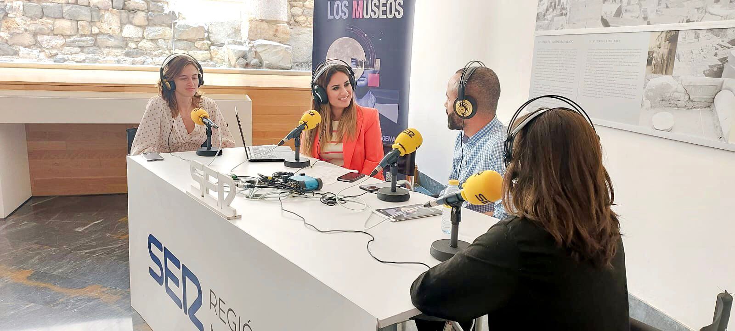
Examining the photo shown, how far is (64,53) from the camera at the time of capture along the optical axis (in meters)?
4.41

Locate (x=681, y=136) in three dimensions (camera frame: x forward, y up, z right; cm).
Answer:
(212, 12, 131)

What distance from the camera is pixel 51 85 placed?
12.5ft

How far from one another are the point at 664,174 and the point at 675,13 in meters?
0.69

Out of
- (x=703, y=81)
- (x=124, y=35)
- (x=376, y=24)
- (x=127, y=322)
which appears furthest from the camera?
(x=124, y=35)

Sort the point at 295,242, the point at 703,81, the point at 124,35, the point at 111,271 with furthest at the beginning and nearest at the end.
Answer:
1. the point at 124,35
2. the point at 111,271
3. the point at 703,81
4. the point at 295,242

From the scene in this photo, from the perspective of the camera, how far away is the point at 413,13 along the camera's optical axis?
12.1ft

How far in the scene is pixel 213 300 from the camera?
1770mm

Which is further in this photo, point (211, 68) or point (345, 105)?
point (211, 68)

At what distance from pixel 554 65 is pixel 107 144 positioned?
3.67 metres

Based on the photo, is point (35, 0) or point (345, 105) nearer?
point (345, 105)

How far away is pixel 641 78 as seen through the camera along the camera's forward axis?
2.29 metres

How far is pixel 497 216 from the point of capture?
2.04 m

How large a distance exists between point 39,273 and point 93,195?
1.68m

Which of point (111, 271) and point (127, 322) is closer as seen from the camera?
point (127, 322)

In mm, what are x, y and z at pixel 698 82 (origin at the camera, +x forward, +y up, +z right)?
(2039, 334, 1331)

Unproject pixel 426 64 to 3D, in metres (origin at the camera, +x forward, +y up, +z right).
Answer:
(4.55, 0.91, 0.53)

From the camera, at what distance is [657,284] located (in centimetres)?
233

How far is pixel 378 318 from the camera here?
1.07 m

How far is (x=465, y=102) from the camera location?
2.19 m

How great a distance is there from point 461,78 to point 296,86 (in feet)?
8.52

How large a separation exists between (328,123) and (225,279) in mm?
1284

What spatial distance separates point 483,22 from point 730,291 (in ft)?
7.68
